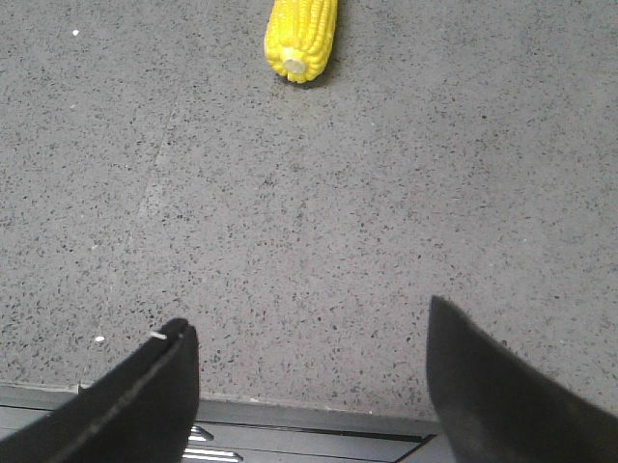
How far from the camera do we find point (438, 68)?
38.8 cm

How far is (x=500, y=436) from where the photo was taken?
0.080 metres

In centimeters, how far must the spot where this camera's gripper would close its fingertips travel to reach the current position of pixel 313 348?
15.8

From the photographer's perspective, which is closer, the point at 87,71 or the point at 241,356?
the point at 241,356

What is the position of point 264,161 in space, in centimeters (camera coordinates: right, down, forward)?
(-3.0, -4.2, 34.2)

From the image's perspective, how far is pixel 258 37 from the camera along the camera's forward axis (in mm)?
416

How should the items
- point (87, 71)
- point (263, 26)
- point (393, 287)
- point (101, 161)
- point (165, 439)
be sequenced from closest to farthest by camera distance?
point (165, 439), point (393, 287), point (101, 161), point (87, 71), point (263, 26)

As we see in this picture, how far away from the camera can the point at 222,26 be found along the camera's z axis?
0.424 m

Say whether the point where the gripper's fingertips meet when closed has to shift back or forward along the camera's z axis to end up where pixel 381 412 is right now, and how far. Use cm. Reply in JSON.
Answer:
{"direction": "forward", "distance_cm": 13.4}

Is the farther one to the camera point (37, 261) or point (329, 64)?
point (329, 64)

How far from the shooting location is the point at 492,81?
37.8 cm

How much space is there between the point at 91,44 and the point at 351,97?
0.230m

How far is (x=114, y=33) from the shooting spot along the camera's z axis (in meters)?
0.420

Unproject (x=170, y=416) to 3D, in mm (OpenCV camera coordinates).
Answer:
(-27, 39, 96)

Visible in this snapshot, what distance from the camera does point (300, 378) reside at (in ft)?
0.855

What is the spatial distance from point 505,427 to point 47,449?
68 mm

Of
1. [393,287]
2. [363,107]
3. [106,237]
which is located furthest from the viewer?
[363,107]

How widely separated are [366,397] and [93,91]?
0.310 meters

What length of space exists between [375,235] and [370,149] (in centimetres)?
7.2

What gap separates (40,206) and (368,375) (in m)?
0.243

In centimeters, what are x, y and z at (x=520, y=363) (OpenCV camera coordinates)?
(3.9, 2.6, 8.7)

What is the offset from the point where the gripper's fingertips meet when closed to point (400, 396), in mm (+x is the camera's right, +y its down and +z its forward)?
(47, 62, 138)

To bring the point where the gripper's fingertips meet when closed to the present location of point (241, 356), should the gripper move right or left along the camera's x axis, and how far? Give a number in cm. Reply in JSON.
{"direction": "left", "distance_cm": 3.9}

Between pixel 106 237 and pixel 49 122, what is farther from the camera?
pixel 49 122

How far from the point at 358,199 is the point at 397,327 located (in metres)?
0.092

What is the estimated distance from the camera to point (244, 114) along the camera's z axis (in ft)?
1.206

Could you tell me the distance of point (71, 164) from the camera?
0.344 metres
